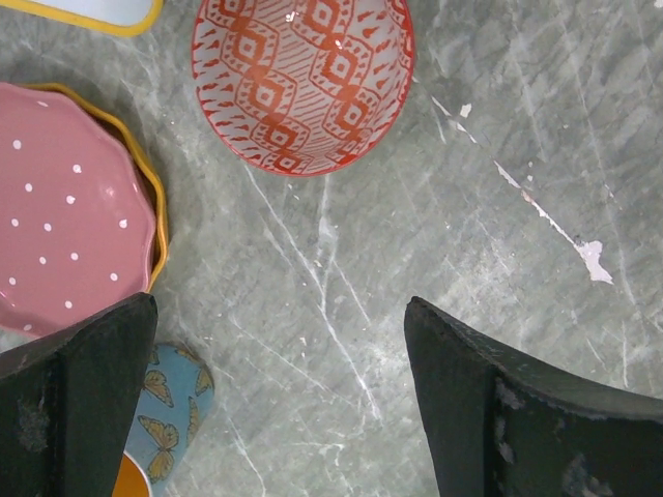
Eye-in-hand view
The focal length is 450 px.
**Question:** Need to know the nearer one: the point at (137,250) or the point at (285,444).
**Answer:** The point at (137,250)

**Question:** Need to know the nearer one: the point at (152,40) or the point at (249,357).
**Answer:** The point at (152,40)

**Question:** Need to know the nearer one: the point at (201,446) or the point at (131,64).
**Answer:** The point at (131,64)

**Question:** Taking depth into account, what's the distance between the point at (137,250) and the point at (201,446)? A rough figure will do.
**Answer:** 21 centimetres

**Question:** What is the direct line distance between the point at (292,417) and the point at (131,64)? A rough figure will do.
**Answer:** 31 centimetres

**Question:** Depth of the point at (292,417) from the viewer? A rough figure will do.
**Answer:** 39 centimetres

